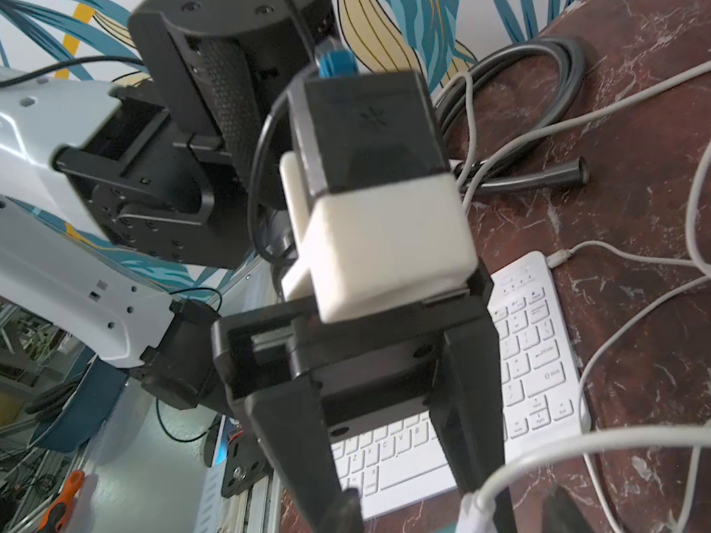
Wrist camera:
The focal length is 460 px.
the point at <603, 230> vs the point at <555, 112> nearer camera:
point at <603, 230>
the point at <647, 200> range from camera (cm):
30.2
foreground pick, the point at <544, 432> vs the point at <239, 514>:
point at <544, 432>
